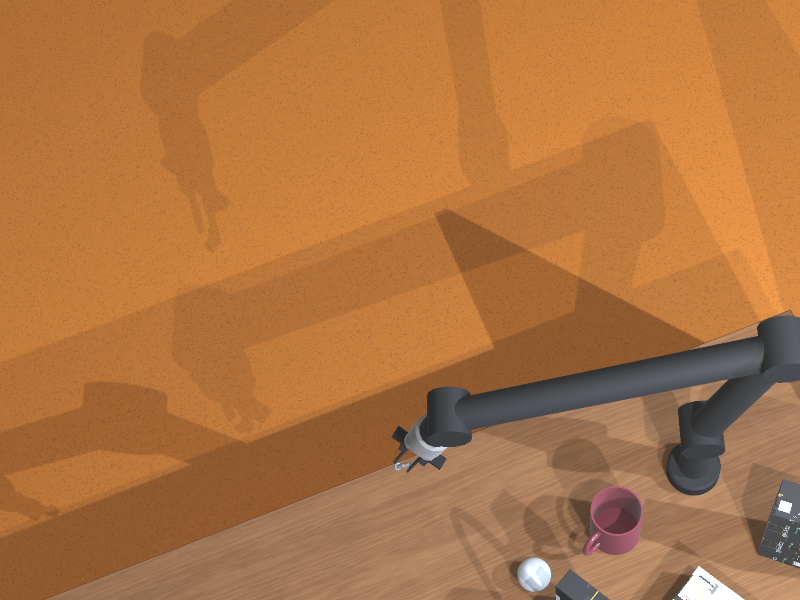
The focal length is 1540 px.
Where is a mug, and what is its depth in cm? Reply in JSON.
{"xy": [614, 521], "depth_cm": 264.1}
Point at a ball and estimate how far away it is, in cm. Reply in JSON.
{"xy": [534, 574], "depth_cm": 256.1}
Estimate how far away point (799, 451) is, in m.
2.668
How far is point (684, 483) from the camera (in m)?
2.626
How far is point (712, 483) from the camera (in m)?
2.625
